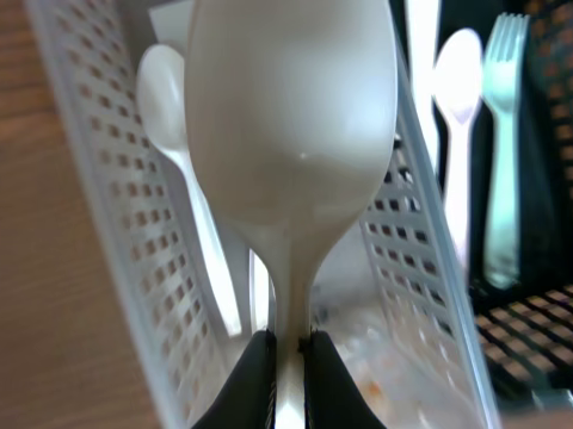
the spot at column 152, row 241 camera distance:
17 centimeters.
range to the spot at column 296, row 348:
9 centimeters.
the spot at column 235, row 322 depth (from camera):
23 centimeters.
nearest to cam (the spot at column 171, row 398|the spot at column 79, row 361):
The spot at column 171, row 398.
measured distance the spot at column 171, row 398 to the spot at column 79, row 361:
11 centimeters.
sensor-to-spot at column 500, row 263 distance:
23 centimeters.
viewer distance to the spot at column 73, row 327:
23 centimeters.
